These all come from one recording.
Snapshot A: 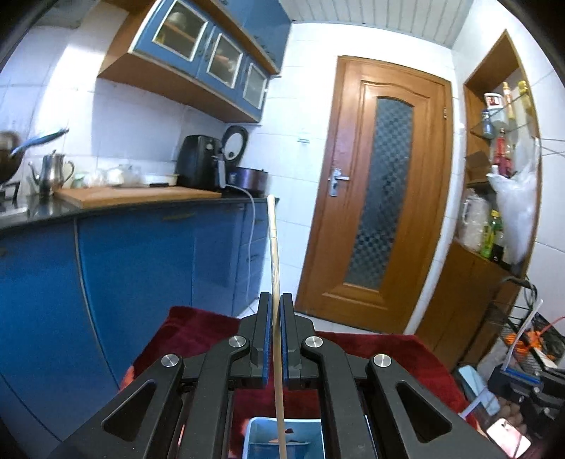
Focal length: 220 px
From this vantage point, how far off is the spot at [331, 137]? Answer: 125 cm
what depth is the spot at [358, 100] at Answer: 114 cm
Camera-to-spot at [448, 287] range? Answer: 91 cm
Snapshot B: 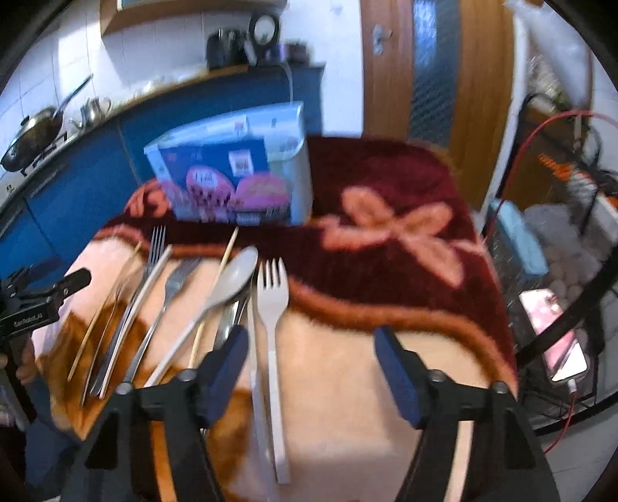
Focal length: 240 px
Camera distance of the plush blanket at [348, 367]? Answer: 14 cm
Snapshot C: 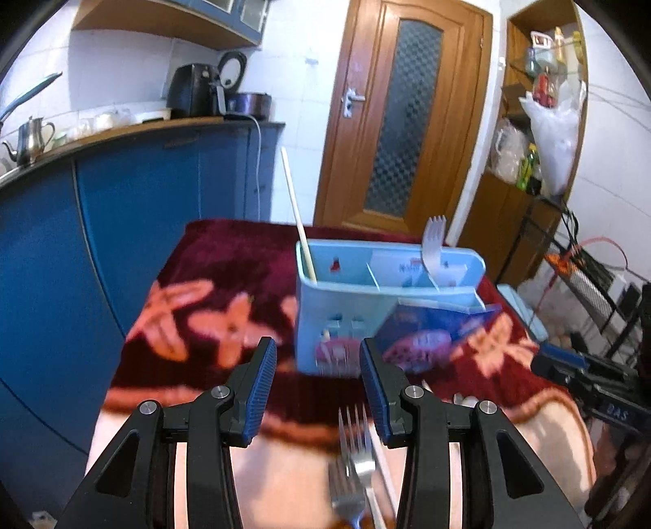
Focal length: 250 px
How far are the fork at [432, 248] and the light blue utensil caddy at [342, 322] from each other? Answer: 12 cm
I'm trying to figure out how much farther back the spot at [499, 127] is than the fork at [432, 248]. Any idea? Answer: 65 cm
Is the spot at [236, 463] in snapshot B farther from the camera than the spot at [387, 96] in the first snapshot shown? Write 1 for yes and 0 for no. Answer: 0
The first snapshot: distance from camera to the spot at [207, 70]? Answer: 77 cm
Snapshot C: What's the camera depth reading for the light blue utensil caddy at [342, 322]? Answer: 19 cm
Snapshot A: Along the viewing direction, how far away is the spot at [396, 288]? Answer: 129 cm
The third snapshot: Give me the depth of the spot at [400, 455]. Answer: 16 cm
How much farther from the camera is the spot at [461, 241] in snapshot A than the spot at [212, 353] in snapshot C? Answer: 65 cm
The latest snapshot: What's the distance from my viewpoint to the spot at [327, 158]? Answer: 134 cm
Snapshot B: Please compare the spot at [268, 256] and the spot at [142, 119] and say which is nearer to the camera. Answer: the spot at [268, 256]
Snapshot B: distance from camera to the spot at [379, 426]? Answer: 12 cm
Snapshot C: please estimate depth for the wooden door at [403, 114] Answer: 112 cm
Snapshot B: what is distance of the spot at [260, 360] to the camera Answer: 15 cm
